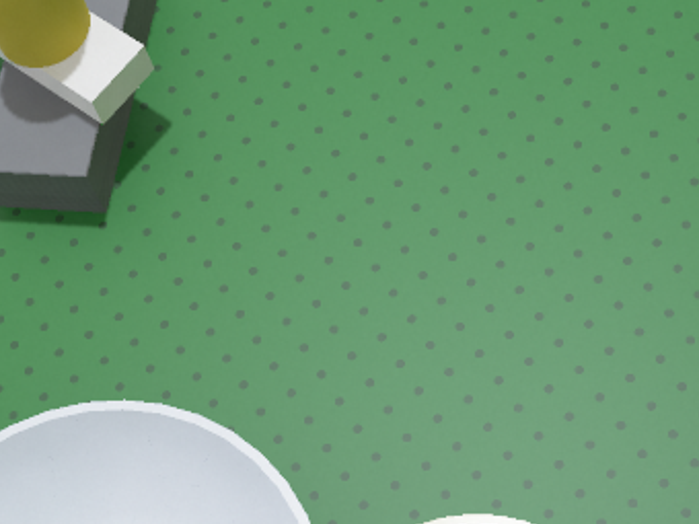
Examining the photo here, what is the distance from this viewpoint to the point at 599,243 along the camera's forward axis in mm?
608

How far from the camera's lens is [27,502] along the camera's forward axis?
1.886ft

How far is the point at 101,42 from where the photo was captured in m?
0.627

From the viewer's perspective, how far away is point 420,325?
0.605 m
